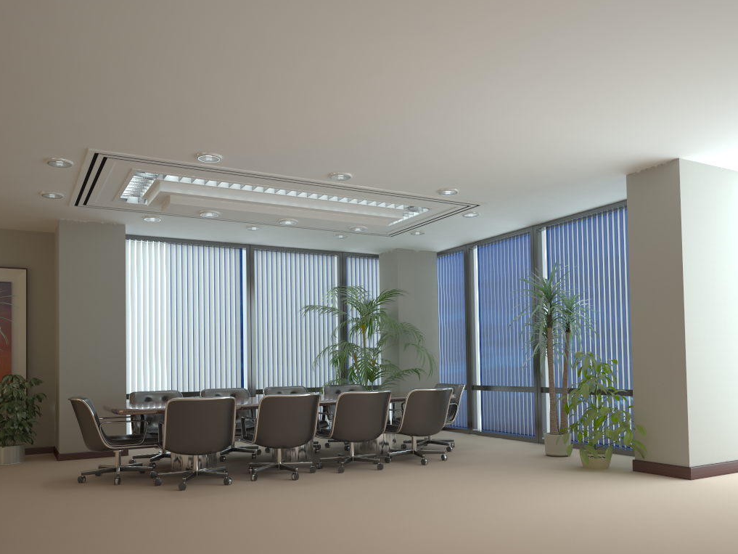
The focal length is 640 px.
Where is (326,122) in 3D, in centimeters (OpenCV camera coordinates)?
(-34, -121, 520)

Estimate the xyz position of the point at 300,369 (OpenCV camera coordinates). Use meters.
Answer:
(-1.12, 1.51, 10.34)

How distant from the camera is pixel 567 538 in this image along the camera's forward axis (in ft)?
12.9

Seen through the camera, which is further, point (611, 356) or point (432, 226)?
point (432, 226)

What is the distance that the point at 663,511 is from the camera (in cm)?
459

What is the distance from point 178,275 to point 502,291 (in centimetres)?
489

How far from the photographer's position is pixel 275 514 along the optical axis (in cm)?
471

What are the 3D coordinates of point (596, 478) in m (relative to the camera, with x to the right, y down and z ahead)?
(2.19, 1.93, 5.99)

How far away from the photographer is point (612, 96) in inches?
190

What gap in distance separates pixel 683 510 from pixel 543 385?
13.7 ft

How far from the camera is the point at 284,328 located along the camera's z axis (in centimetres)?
1030

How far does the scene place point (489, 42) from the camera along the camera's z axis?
4.00m

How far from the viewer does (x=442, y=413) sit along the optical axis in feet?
23.6

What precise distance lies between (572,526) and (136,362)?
6872 millimetres

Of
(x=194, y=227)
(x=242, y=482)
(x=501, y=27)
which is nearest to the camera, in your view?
(x=501, y=27)

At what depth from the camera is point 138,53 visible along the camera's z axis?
4053mm

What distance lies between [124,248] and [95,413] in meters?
3.00

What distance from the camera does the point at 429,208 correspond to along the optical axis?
8070mm

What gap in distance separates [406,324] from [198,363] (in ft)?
10.8

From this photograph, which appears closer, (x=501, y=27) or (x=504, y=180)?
(x=501, y=27)

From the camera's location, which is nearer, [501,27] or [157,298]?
[501,27]

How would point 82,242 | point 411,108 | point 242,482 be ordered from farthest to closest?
point 82,242
point 242,482
point 411,108

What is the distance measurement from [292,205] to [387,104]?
8.96ft
